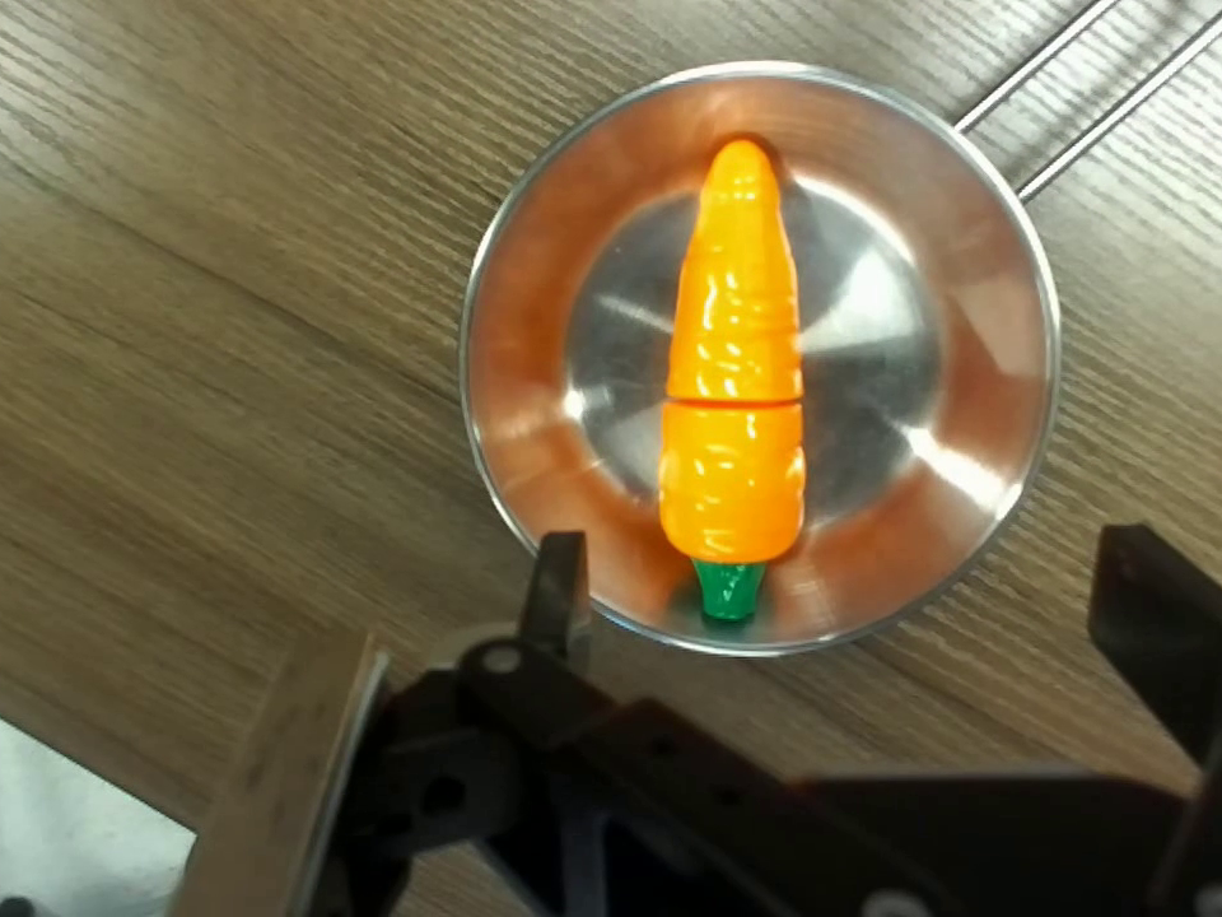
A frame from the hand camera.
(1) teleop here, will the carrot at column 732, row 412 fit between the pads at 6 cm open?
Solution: Yes.
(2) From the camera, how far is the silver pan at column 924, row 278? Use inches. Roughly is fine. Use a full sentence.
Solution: In camera coordinates, the silver pan at column 924, row 278 has a depth of 9 in.
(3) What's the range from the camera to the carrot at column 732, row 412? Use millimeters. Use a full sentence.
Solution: The depth of the carrot at column 732, row 412 is 201 mm.
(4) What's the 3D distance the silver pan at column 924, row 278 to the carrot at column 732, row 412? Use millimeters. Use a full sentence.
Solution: Measured in 3D, the distance from the silver pan at column 924, row 278 to the carrot at column 732, row 412 is 63 mm.
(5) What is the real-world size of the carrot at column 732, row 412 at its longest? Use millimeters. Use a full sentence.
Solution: The length of the carrot at column 732, row 412 is about 108 mm.
